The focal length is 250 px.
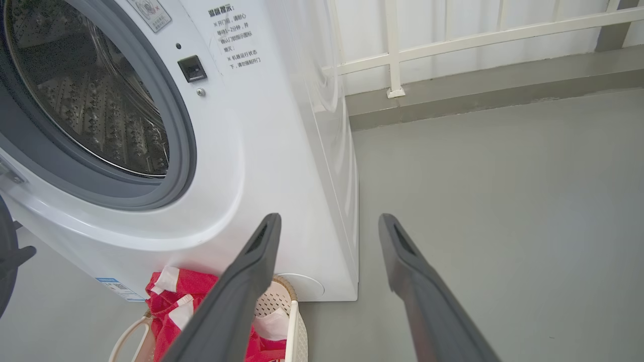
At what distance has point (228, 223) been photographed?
0.352 metres

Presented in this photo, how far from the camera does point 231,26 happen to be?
0.196m

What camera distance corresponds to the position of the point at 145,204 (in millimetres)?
379

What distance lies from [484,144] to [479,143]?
0.048ft

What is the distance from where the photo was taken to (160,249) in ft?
1.377

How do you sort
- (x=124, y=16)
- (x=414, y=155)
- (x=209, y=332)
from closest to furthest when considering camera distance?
1. (x=209, y=332)
2. (x=124, y=16)
3. (x=414, y=155)

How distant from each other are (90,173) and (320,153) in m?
0.394

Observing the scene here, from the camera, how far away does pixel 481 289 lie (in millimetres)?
442

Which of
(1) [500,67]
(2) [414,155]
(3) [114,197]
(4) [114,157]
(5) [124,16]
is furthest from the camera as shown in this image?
(1) [500,67]

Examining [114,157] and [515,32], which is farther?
[515,32]

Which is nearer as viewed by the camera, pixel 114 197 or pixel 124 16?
pixel 124 16

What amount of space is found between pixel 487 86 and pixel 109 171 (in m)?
1.149

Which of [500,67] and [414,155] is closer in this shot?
[414,155]

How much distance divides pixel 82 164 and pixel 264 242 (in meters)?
0.508

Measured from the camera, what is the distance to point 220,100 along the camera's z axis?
254 millimetres

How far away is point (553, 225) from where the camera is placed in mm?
495

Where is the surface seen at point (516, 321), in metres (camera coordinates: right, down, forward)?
(0.319, 0.232, 0.389)

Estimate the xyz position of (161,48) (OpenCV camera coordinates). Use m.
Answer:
(-0.150, -0.123, 0.229)

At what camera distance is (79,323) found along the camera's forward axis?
1.998 ft

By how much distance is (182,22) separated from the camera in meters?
0.212

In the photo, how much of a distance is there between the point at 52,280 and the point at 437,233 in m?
1.184

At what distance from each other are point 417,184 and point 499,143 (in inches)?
11.64

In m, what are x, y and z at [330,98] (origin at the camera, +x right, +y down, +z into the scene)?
(0.016, -0.132, 0.410)
